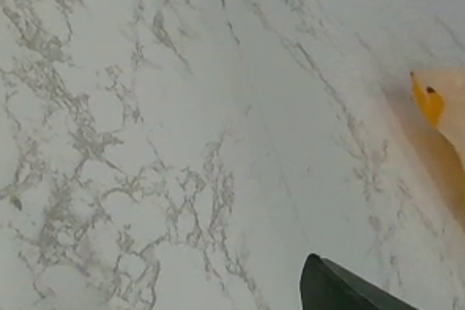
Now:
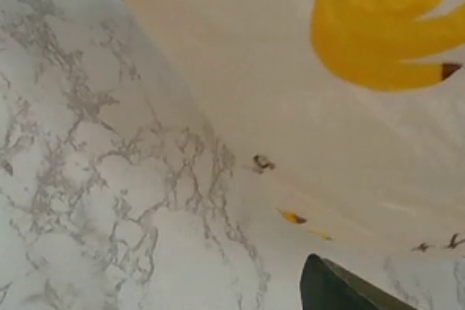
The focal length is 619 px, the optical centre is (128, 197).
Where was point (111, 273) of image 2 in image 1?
[114, 303]
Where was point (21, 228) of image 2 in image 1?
[29, 260]
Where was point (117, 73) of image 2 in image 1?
[121, 115]
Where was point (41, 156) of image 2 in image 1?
[49, 192]
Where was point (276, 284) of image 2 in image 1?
out of view
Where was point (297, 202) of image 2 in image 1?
moved
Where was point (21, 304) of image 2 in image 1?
out of view
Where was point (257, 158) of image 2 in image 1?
moved
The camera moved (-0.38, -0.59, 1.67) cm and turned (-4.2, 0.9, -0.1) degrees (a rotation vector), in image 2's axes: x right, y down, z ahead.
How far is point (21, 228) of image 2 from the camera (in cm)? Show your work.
In image 1: (29, 260)
Lens distortion: small
With the camera's turn undone = (29, 260) rotated by (4.2, -0.9, 0.1) degrees = (19, 214)
Parallax in y = 214 - 228 = -14 px
Pixels from centre = 214 - 197 = 17 px
Depth = (focal length * move down - pixels from centre * move ahead) / parallax = (619 * (-0.59) - 17 * 1.67) / (-14) = (-365.21 - 28.39) / (-14) = -393.6 / (-14) = 28.1 cm
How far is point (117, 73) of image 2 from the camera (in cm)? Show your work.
In image 1: (121, 115)
Lens distortion: small
With the camera's turn undone = (121, 115) rotated by (4.2, -0.9, 0.1) degrees = (111, 68)
Parallax in x = 111 - 117 = -6 px, too small to triangulate
Depth ~ 35.9 cm
